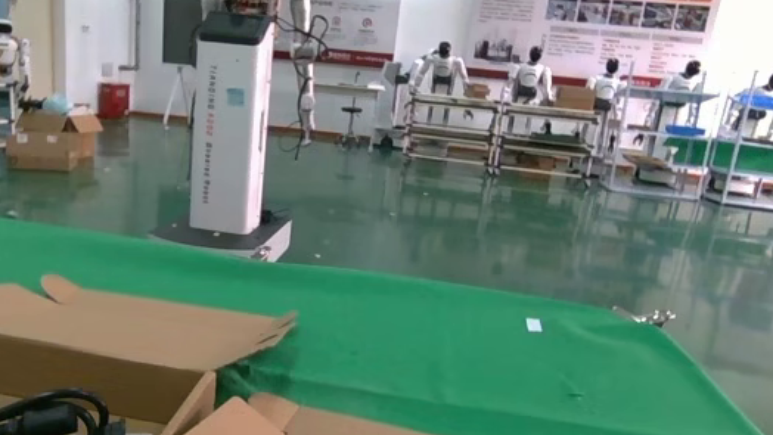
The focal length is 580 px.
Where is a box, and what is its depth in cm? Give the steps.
Location: (47, 142)
Edges: (8, 138), (95, 144)
Size in pixels = sqrt((95 - 8)^2 + (144 - 138)^2) = 87 px
True size: about 71.1 cm
Distance = focal length * true size / size in pixels = 580 * 71.1 / 87 = 474.0 cm
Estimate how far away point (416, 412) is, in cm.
50.1
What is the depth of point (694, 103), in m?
5.547
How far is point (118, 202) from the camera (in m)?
4.070
